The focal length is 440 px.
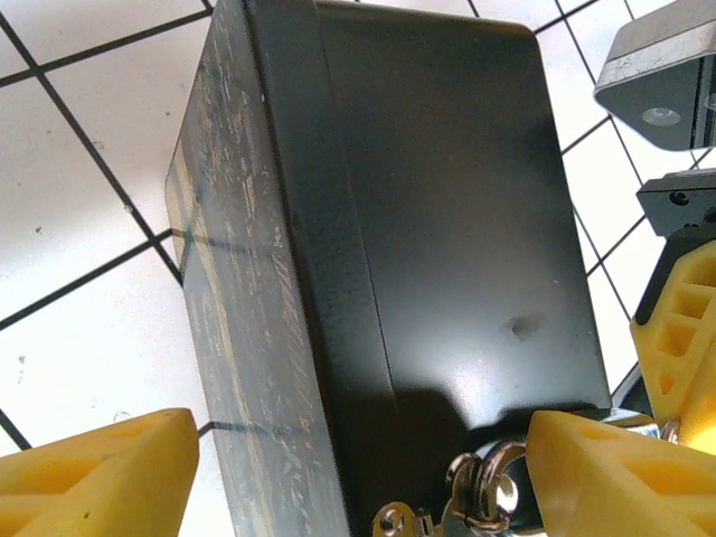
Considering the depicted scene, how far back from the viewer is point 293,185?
83mm

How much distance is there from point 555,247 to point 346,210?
0.199 feet

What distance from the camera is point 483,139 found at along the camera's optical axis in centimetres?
10.6

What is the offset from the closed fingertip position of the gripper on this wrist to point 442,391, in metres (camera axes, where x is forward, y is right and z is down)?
(0.000, 0.017, -0.009)

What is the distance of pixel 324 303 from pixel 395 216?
0.95 inches

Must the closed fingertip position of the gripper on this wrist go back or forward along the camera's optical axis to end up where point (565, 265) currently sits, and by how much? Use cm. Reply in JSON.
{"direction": "forward", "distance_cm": 2.2}

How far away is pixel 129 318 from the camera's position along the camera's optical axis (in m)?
0.228

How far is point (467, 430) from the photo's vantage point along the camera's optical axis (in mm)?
96

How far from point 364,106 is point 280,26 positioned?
0.86 inches

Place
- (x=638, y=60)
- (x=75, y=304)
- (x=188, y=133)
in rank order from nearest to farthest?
(x=638, y=60) → (x=188, y=133) → (x=75, y=304)

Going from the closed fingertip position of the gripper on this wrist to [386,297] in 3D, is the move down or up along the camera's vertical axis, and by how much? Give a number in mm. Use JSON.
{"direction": "up", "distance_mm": 29}

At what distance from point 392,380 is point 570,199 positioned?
72 millimetres

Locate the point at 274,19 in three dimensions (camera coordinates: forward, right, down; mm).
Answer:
(84, -15, -48)

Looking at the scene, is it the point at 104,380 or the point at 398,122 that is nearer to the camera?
the point at 398,122

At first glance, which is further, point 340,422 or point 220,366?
point 220,366

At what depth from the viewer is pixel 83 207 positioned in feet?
0.732

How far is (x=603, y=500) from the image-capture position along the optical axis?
6.7 cm

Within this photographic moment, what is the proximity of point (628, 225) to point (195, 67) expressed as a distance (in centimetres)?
39.0

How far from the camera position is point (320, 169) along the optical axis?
3.36 inches

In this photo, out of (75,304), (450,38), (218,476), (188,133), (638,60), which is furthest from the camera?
(218,476)

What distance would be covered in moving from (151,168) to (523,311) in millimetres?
212

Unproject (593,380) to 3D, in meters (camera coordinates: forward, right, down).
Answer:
(0.117, 0.063, 0.029)

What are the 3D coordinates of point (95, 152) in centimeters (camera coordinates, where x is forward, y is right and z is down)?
(22.8, -13.5, -6.1)

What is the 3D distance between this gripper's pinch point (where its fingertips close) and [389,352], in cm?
1.9

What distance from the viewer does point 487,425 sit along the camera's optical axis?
0.098 metres

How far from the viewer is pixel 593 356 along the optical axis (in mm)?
118
